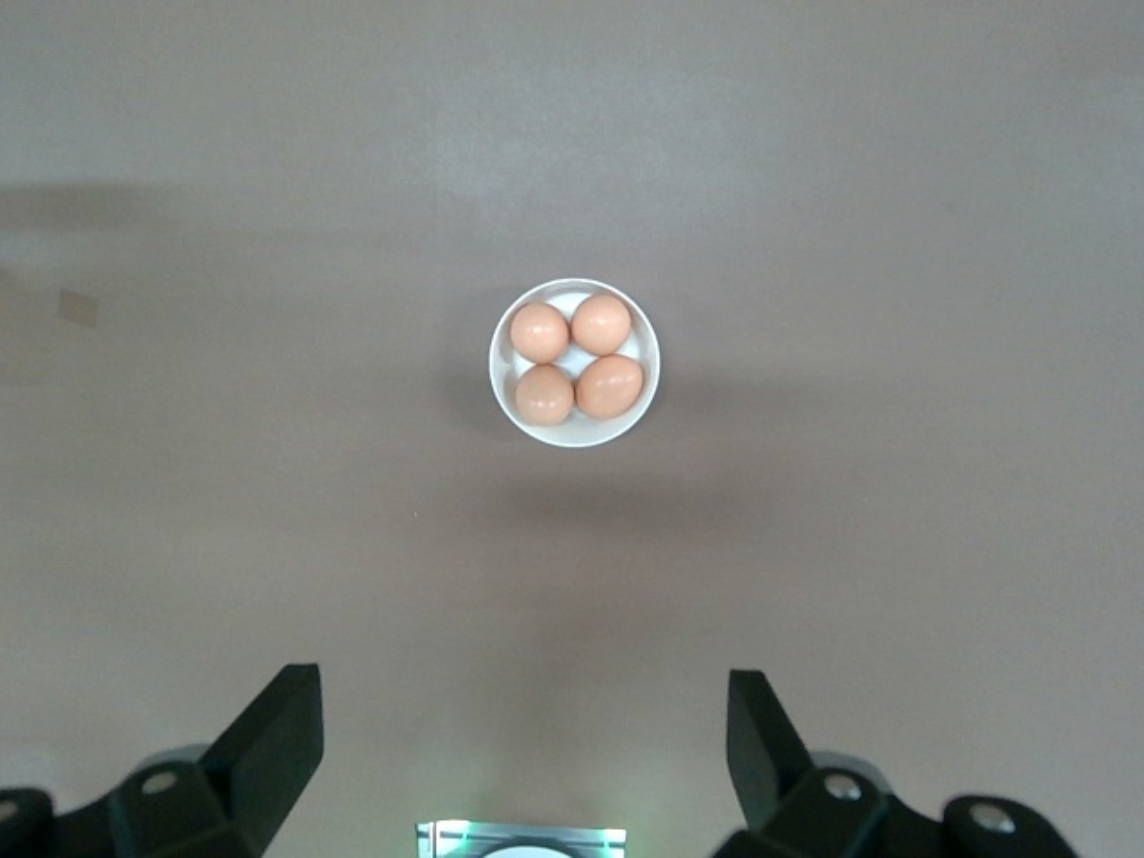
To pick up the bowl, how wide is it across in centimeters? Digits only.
12.0
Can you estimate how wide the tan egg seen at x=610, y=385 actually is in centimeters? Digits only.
5.1
